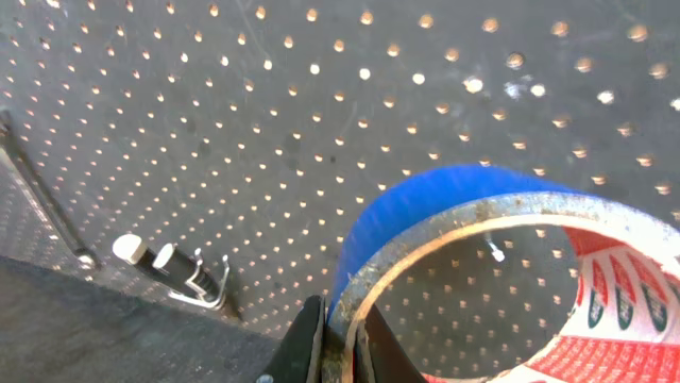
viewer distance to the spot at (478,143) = 178 mm.
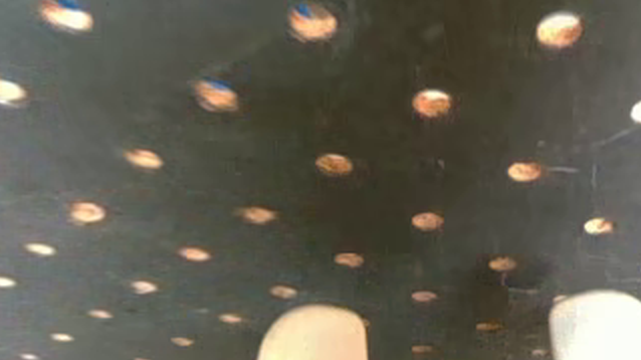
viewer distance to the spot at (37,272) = 135 mm.
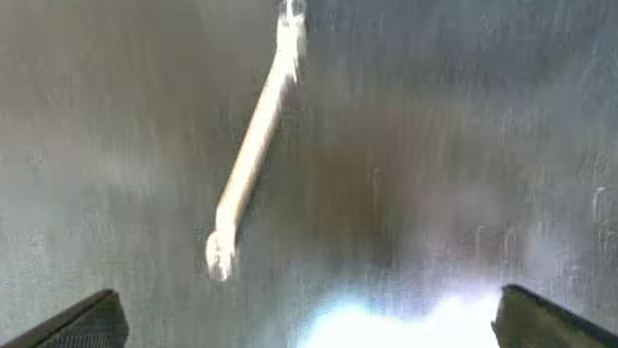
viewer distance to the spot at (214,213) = 291 mm.
